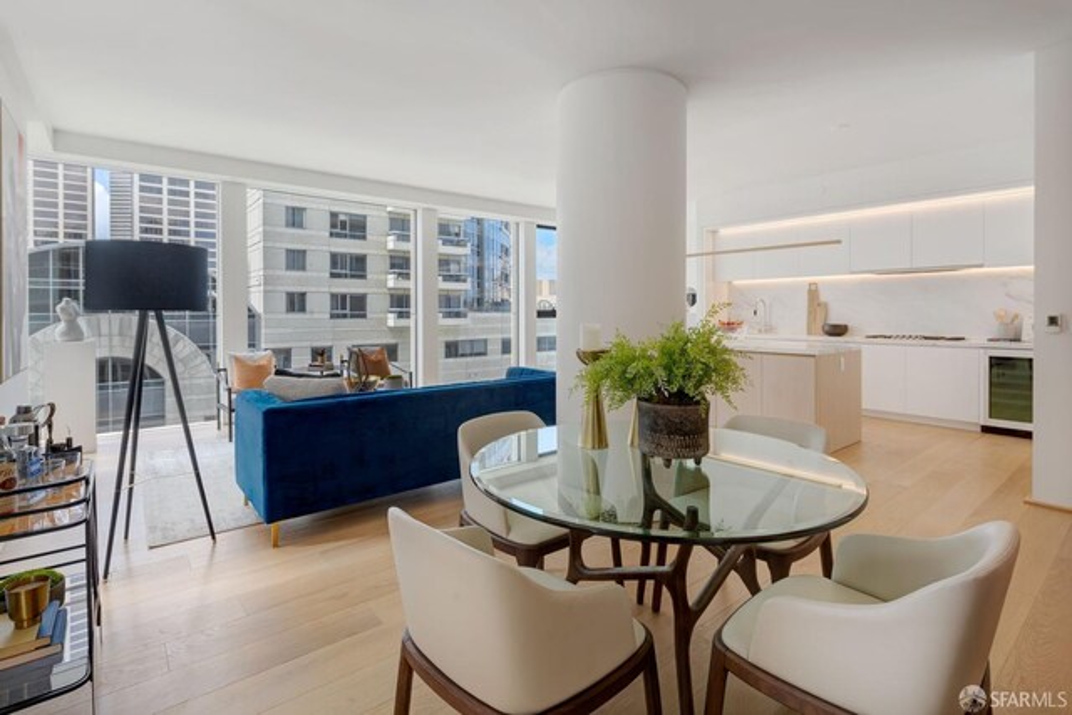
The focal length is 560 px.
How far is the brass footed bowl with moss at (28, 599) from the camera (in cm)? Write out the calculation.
Opposite edges: (28, 579), (28, 628)
Actual size: about 14.3 cm
Apparent size = 628 - 579 = 49 px
Distance = focal length * actual size / apparent size = 560 * 14.3 / 49 = 163.4 cm
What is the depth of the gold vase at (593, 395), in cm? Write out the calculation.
Opposite edges: (591, 349), (593, 450)
Actual size: about 38.2 cm
Apparent size = sqrt((593 - 591)^2 + (450 - 349)^2) = 101 px
Distance = focal length * actual size / apparent size = 560 * 38.2 / 101 = 211.8 cm
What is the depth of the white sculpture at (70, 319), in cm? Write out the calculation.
Opposite edges: (68, 297), (68, 342)
Actual size: about 37.4 cm
Apparent size = 342 - 297 = 45 px
Distance = focal length * actual size / apparent size = 560 * 37.4 / 45 = 465.4 cm
